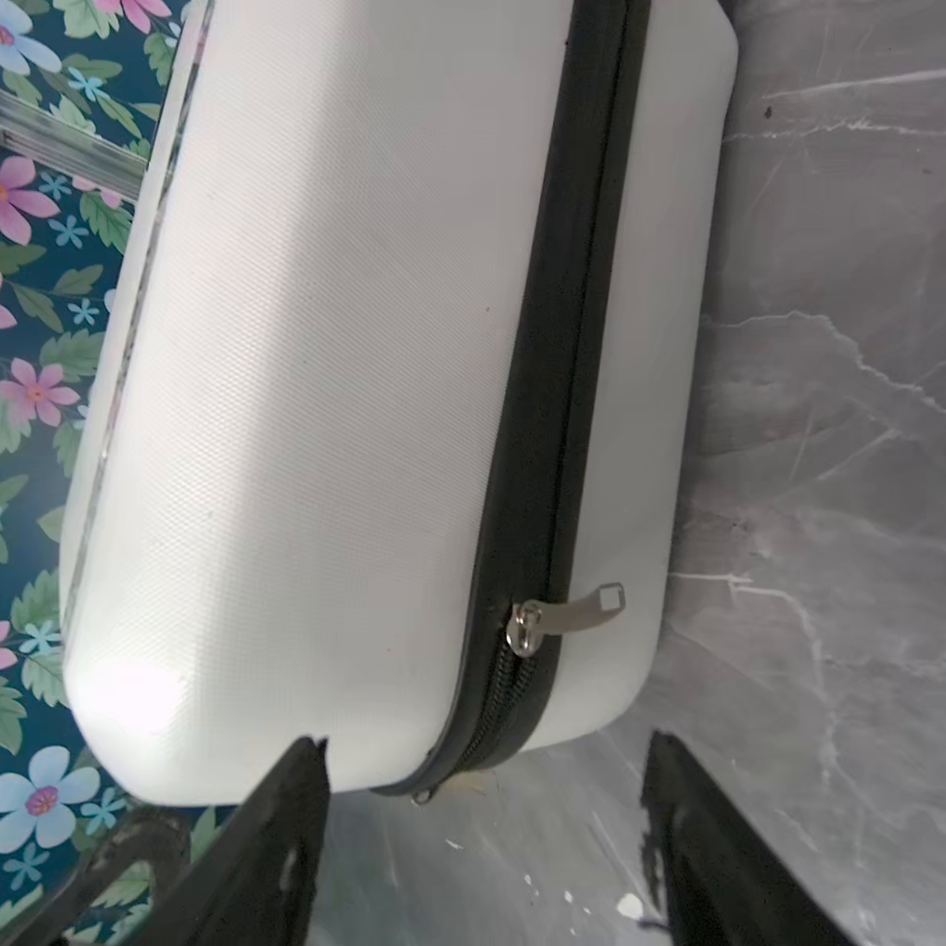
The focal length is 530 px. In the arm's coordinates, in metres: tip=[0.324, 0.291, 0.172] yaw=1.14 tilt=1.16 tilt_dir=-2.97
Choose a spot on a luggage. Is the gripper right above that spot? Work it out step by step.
Luggage: pixel (368, 531)
Where the gripper would land: (838, 725)
Gap right in the image ≈ -0.038 m
Gap up in the image ≈ 0.046 m
Image right, in the arm's axes = (cos(yaw), sin(yaw)) = (cos(1.14), sin(1.14)) = (0.418, 0.909)
Image up, in the arm's axes = (-sin(yaw), cos(yaw)) = (-0.909, 0.418)
Move = gap right · image right + gap up · image up = -0.038 · (0.418, 0.909) + 0.046 · (-0.909, 0.418) = (-0.058, -0.015) m
New position = tip + move = (0.324, 0.291) + (-0.058, -0.015) = (0.266, 0.276) m
Distance to move = √((-0.058)² + (-0.015)²) = 0.060 m
Lined up (within 0.02 m)? 0.060 ≥ 0.02, so no
